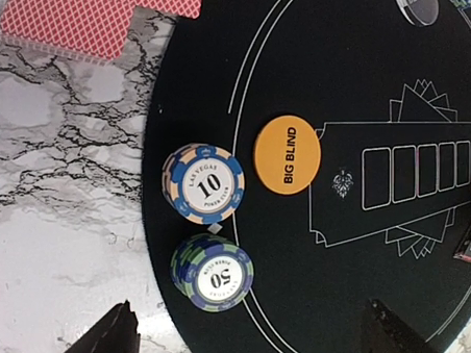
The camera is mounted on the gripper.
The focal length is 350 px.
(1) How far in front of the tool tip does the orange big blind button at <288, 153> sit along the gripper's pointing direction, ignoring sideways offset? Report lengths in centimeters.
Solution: Approximately 13.2 cm
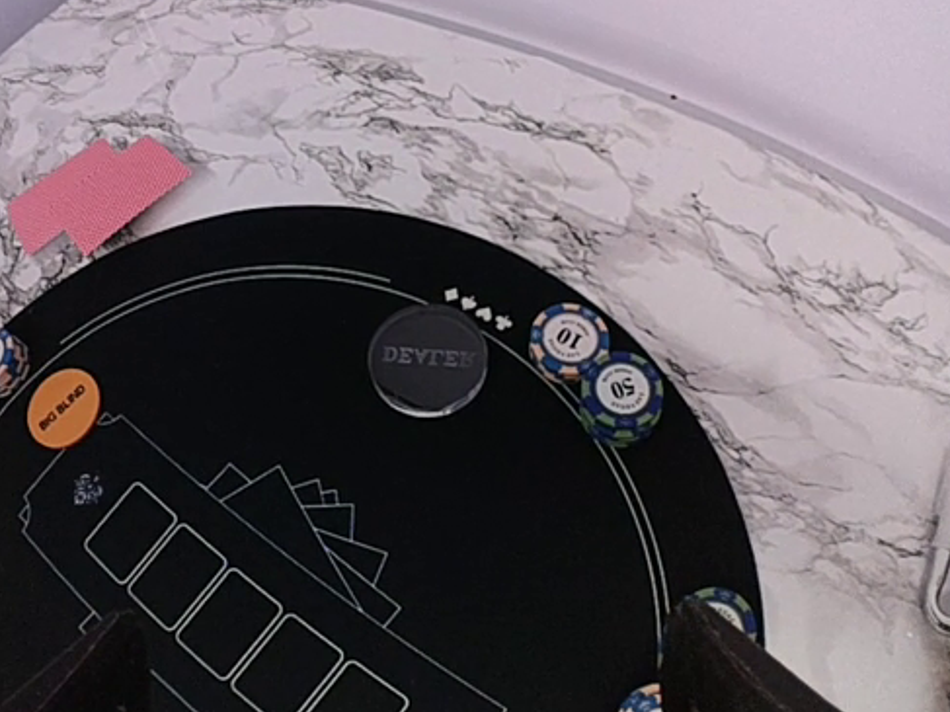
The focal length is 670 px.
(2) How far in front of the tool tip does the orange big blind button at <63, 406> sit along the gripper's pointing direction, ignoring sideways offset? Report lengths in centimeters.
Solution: Approximately 22.7 cm
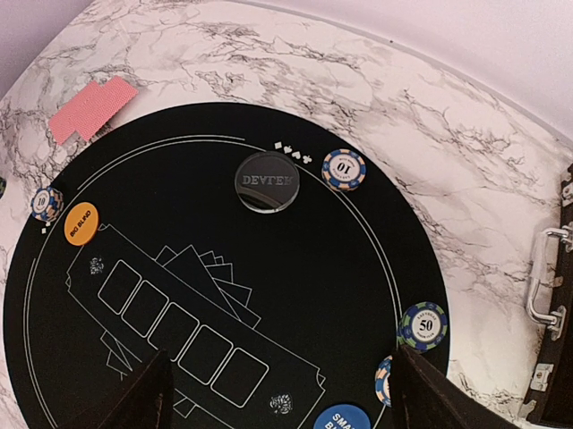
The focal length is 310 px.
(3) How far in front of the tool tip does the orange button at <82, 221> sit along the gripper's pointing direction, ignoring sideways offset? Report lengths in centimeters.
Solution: Approximately 19.4 cm
